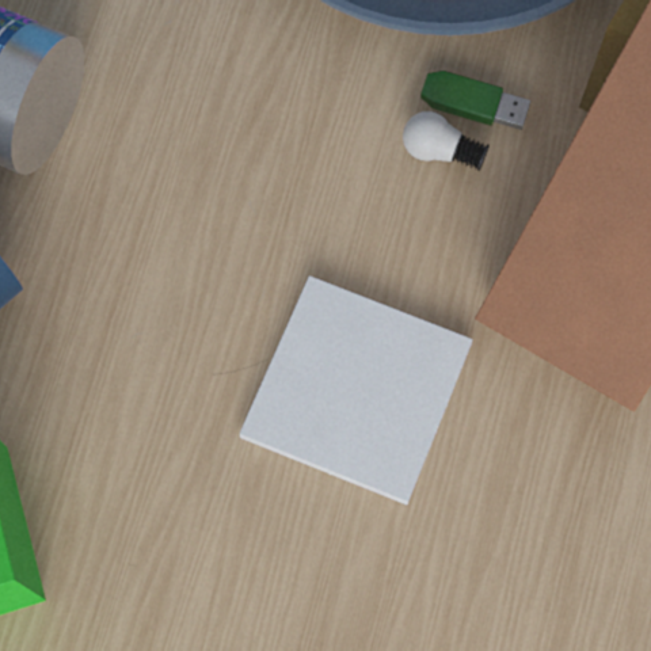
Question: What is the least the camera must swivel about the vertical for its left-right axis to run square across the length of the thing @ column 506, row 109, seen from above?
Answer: 71°

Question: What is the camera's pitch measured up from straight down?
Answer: 18°

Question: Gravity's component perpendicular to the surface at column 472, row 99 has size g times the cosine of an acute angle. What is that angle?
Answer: 0°

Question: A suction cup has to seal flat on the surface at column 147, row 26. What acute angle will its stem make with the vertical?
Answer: 0°

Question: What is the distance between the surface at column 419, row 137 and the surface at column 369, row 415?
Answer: 112 mm

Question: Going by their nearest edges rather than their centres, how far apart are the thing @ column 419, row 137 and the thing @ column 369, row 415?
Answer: 62 mm

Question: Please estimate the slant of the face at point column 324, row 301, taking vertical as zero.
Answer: 90°

